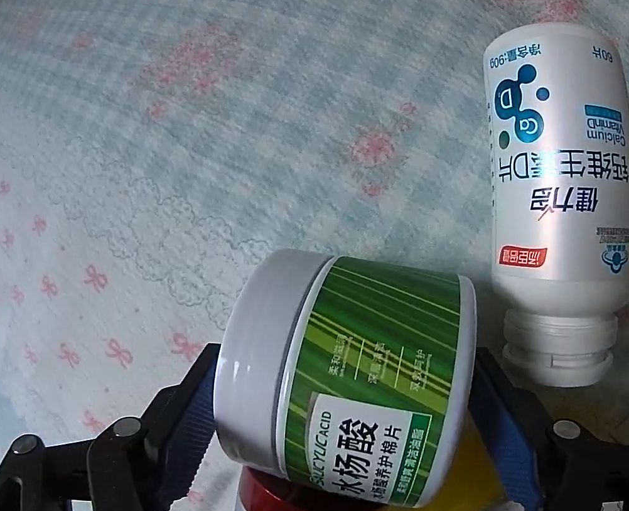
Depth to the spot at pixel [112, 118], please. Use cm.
16.9 cm.
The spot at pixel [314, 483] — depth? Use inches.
3.3 in.
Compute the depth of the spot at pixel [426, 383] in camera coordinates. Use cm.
7.3 cm.
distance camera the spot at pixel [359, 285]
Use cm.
9.0 cm.
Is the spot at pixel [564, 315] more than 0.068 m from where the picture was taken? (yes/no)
Yes.
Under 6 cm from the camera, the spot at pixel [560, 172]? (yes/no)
No.
